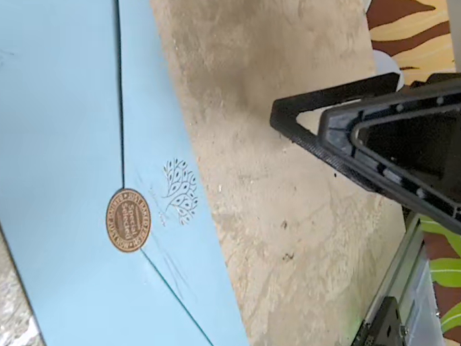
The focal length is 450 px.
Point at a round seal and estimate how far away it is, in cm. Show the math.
Position in the image: (129, 212)
Edge pixels: (128, 189), (128, 251)
Size in the image = 251 - 189 = 62 px
Real size ≈ 2.6 cm
Distance from the camera = focal length × real size / size in the image = 450 × 2.6 / 62 = 18.9 cm
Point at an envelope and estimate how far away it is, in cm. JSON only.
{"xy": [40, 23], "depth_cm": 17.6}
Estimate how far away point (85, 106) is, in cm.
18.9
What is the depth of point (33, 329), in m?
0.161
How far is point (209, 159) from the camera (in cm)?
25.7
